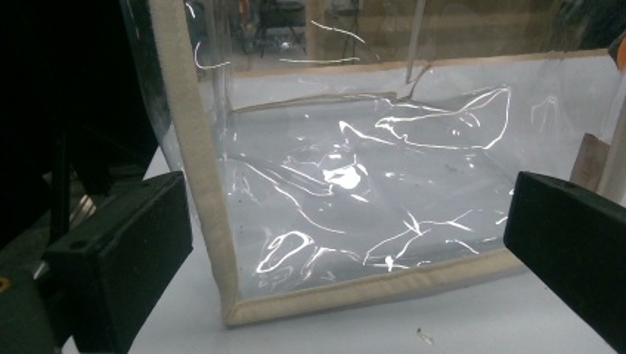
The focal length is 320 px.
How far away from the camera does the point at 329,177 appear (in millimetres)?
236

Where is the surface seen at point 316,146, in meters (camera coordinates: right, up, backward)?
(0.003, 0.026, -0.275)

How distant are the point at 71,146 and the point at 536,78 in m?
1.424

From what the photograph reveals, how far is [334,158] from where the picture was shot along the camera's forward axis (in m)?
0.258

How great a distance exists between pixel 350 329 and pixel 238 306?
0.051 metres

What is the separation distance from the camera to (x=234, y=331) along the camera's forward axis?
5.50 inches

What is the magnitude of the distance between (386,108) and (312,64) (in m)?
0.183

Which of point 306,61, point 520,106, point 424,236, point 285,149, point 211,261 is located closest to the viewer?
point 211,261

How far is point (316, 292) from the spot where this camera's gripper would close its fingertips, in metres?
0.064

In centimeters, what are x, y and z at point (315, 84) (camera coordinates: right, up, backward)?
(0.2, 11.5, -40.0)

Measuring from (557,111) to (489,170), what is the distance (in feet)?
0.582

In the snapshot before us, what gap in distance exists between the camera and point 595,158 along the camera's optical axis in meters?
0.170

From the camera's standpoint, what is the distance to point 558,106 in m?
0.357

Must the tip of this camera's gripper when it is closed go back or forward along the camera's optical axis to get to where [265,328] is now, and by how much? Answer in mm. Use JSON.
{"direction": "forward", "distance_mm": 30}

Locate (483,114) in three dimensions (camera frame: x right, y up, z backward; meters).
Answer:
(0.180, 0.067, -0.337)

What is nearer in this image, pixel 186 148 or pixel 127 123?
pixel 186 148

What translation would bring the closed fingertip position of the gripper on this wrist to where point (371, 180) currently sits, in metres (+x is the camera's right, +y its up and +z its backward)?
(0.032, -0.001, -0.121)

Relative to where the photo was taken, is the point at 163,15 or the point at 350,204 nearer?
the point at 163,15

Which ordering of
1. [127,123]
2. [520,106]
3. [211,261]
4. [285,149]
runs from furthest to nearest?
1. [127,123]
2. [520,106]
3. [285,149]
4. [211,261]

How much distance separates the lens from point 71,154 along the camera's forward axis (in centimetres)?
120.6

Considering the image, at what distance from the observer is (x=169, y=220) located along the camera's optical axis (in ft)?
0.256

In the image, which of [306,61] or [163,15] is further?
[306,61]

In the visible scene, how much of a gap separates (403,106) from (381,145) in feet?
0.313

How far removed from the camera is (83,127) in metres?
1.161

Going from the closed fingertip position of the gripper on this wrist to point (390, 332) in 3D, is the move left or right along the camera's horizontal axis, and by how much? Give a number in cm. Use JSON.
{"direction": "right", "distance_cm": 2.4}

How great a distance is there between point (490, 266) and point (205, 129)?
0.151 metres

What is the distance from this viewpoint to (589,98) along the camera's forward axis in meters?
0.380
